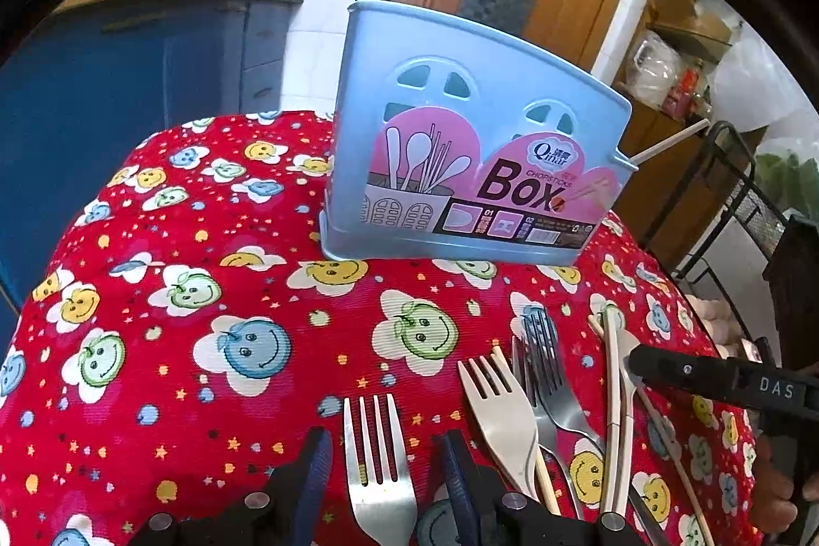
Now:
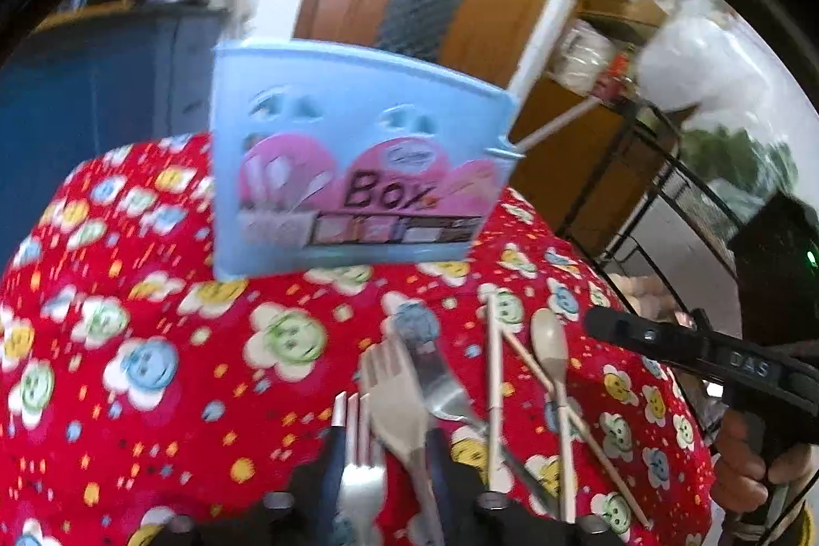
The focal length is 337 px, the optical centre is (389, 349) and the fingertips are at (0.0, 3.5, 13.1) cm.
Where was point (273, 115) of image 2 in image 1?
[417, 86]
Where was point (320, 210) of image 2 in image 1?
[453, 196]
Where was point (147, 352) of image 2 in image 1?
[250, 330]
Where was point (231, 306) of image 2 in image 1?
[352, 288]
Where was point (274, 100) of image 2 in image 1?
[420, 70]
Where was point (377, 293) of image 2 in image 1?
[503, 291]
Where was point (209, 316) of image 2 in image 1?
[326, 296]
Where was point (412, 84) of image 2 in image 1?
[559, 80]
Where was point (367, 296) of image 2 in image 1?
[495, 294]
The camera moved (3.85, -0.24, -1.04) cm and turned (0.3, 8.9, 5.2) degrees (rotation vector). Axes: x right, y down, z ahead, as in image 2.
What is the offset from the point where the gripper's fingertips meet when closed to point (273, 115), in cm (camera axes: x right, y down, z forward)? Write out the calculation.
In image 1: (417, 86)
Lens distortion: too large to triangulate
Depth ≈ 11.8 cm
Right of the camera ≈ -5.2 cm
Down from the camera ≈ -10.6 cm
Offset = (right, down, depth) - fingertips = (-5.2, -10.6, 11.8) - (0.0, 3.5, 13.1) = (-5.2, -14.1, -1.3) cm
Would closing now pinch that exact spot? no
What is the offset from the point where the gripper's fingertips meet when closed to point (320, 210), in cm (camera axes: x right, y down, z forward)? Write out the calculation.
In image 1: (453, 196)
Lens distortion: too large to triangulate
Depth ≈ 16.8 cm
Right of the camera ≈ -3.8 cm
Down from the camera ≈ -7.5 cm
Offset = (right, down, depth) - fingertips = (-3.8, -7.5, 16.8) - (0.0, 3.5, 13.1) = (-3.8, -11.0, 3.7) cm
Would closing now pinch that exact spot? no
